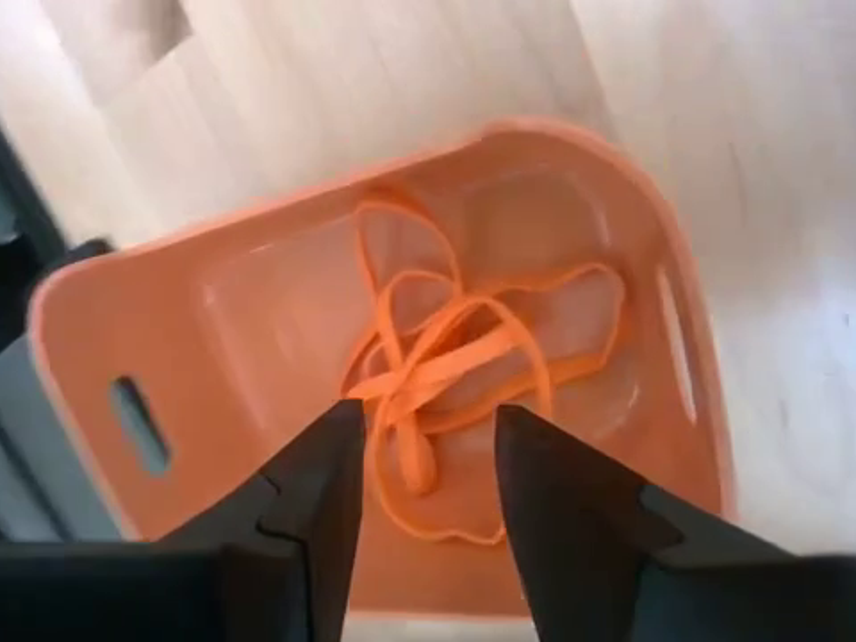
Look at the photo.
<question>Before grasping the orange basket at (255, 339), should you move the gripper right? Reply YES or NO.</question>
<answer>NO.</answer>
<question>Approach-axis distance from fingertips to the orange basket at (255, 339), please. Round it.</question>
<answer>Around 9 cm.</answer>
